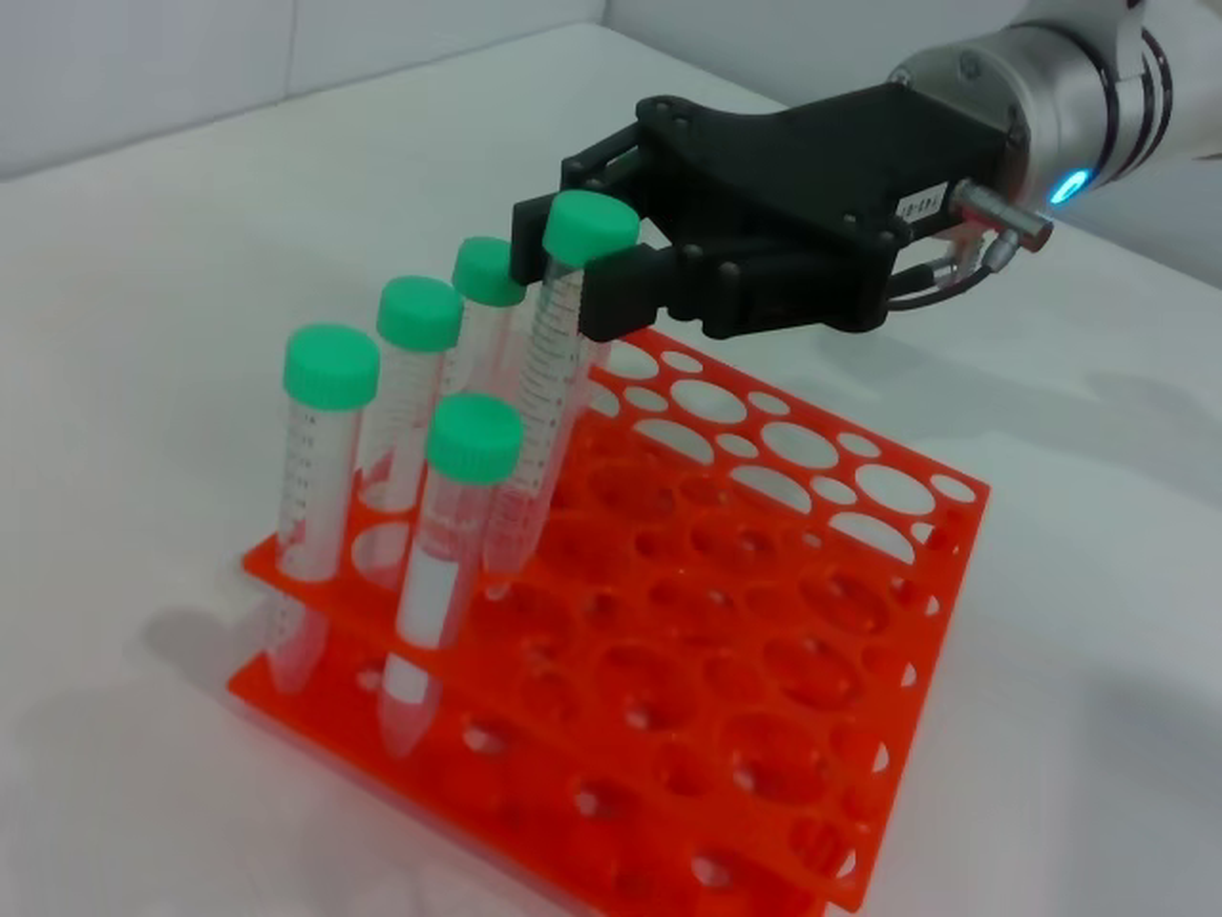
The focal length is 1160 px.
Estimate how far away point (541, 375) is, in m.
0.288
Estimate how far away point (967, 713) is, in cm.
39.7
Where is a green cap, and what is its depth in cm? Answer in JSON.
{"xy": [590, 226], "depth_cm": 27.3}
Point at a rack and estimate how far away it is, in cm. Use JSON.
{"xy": [951, 503], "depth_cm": 40.3}
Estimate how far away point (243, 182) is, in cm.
56.2
